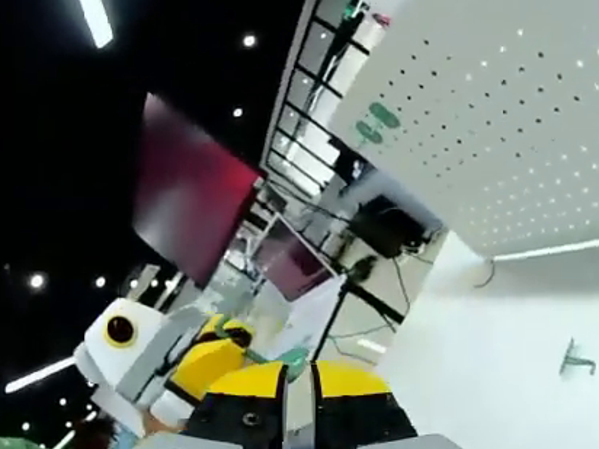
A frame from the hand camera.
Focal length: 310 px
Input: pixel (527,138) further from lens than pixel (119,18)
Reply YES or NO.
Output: NO
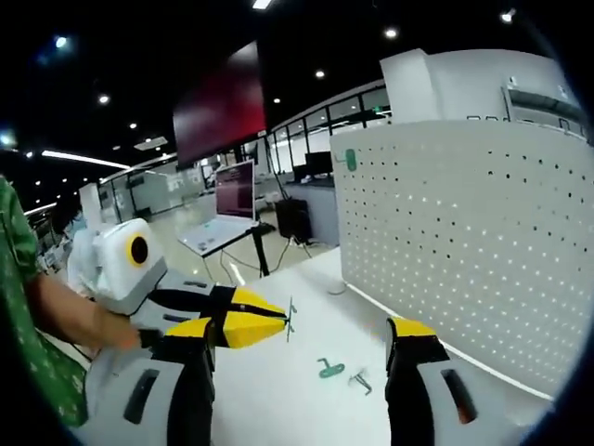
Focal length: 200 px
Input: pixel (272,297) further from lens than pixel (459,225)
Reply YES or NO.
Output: YES
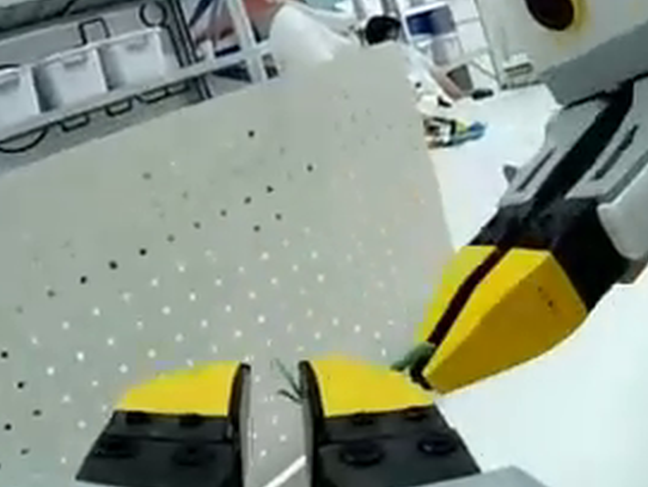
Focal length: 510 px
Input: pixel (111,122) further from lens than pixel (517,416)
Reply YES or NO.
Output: YES
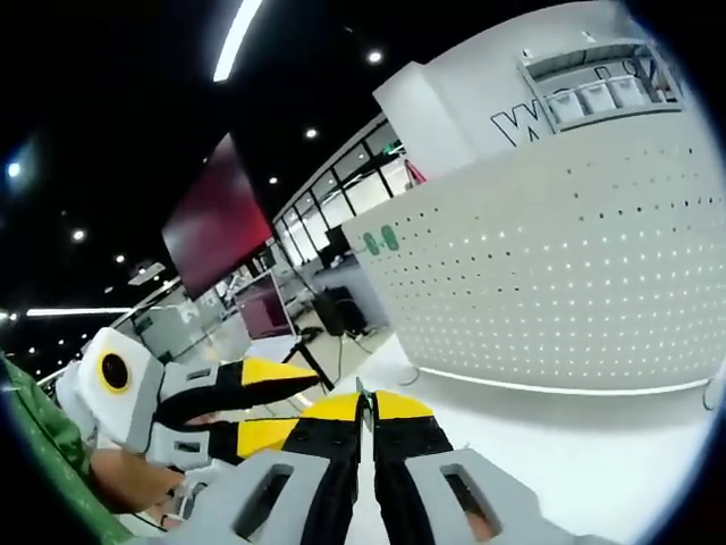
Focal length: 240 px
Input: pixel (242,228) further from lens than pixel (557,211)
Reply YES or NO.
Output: YES
